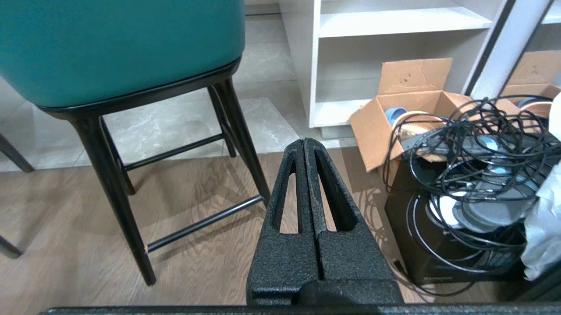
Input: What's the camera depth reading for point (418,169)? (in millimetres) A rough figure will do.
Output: It's roughly 667 mm from the lens.
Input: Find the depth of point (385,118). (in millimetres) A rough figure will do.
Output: 905 mm.
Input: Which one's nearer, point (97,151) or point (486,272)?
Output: Going with point (97,151).
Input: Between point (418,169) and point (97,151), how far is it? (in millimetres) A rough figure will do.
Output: Around 683 mm, point to point.
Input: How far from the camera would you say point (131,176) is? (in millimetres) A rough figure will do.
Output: The camera is 1074 mm from point (131,176).
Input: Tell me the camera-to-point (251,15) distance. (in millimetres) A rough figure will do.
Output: I'd estimate 2410 mm.
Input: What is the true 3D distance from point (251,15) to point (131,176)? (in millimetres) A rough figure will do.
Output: Around 1885 mm, point to point.
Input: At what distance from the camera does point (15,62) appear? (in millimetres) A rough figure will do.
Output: It's roughly 359 mm from the lens.
